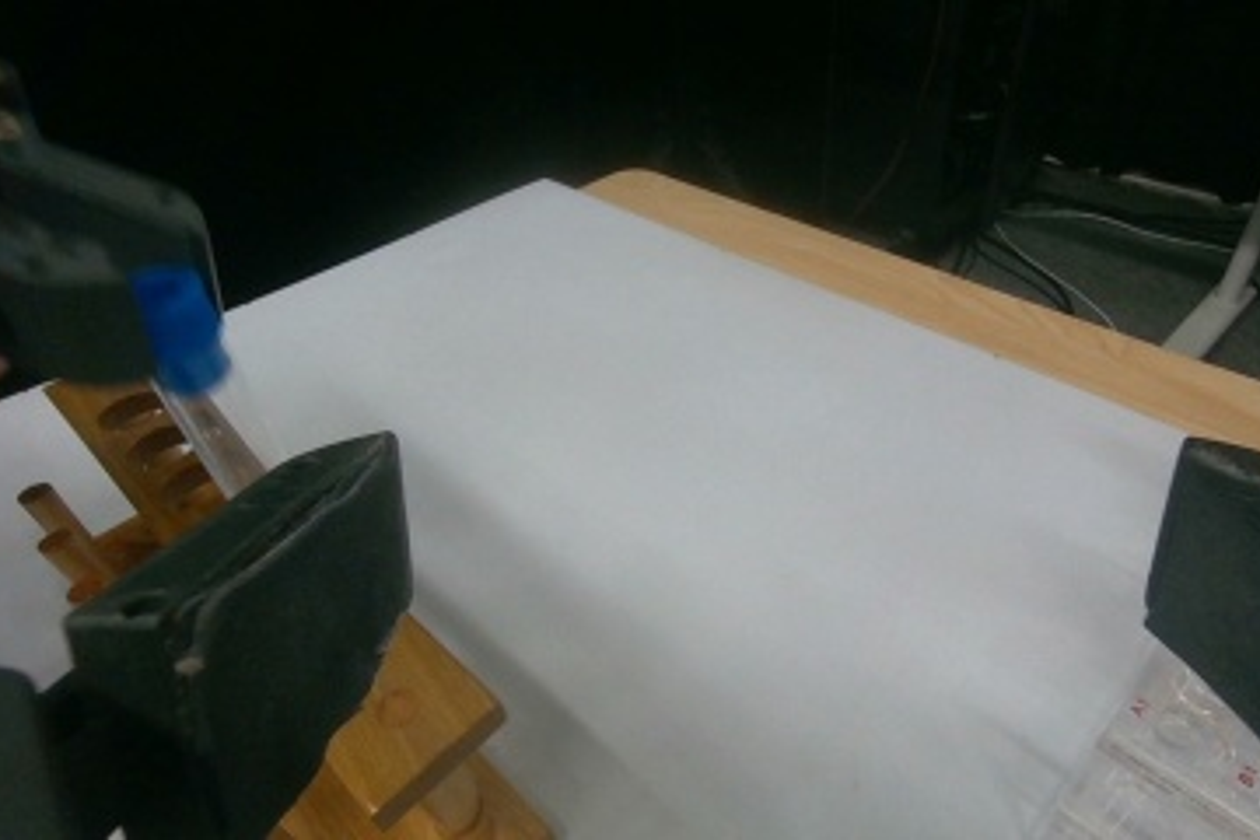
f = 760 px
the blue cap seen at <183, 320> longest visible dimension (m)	0.022
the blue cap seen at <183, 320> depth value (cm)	13.4
